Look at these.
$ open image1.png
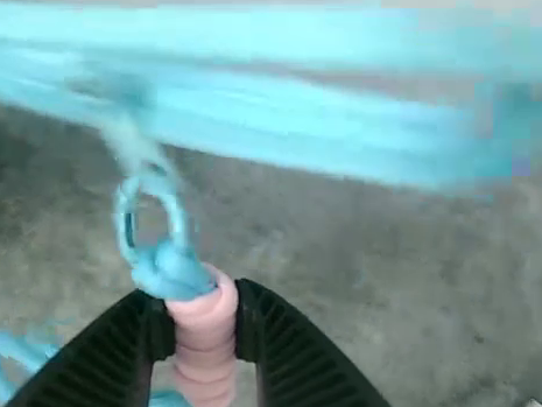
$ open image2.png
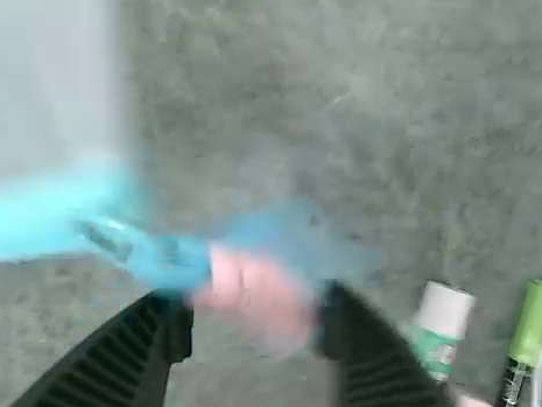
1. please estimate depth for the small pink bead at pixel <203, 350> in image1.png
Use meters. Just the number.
0.123
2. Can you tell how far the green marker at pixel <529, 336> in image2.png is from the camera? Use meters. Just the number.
0.269
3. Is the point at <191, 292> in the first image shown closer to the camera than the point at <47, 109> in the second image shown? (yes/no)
yes
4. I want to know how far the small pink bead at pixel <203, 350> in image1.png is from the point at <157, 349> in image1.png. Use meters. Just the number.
0.012
